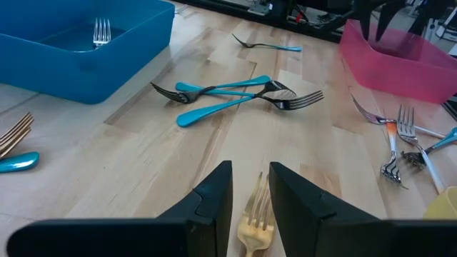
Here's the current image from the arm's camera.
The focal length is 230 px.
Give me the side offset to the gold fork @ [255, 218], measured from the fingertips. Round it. About 1 cm to the right.
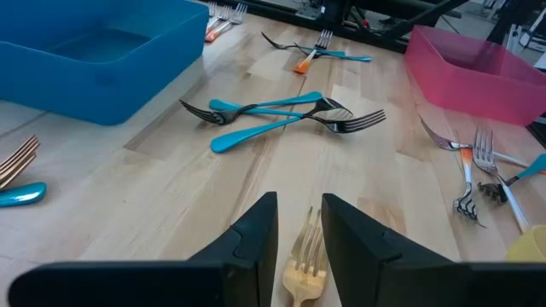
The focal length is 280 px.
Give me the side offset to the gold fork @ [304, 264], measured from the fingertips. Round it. About 1 cm to the right.
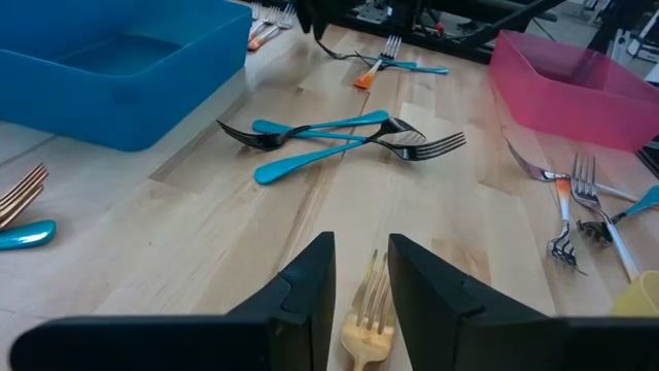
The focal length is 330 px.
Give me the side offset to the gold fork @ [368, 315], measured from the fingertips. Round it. About 1 cm to the right.
